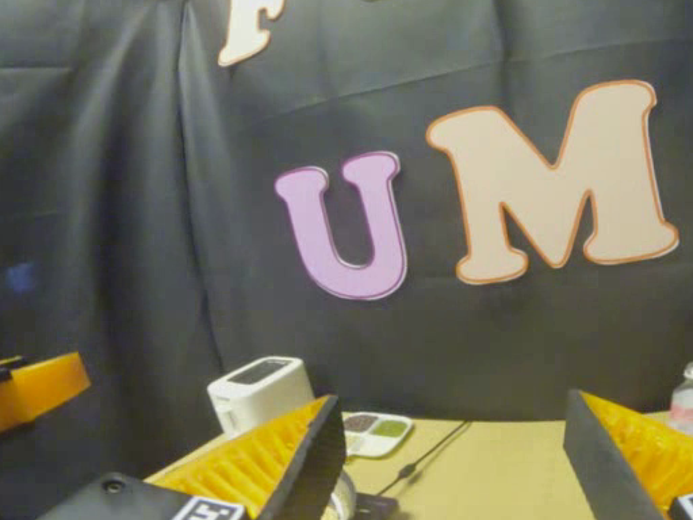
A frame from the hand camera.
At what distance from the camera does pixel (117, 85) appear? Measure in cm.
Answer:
103.0 cm
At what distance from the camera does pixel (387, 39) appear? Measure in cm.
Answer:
70.8 cm
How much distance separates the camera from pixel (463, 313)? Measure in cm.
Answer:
74.9 cm
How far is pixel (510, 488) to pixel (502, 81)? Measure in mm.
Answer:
744 mm
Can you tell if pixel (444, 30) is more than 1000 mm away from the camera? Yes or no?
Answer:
no
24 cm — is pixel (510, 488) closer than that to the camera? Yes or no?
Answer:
no
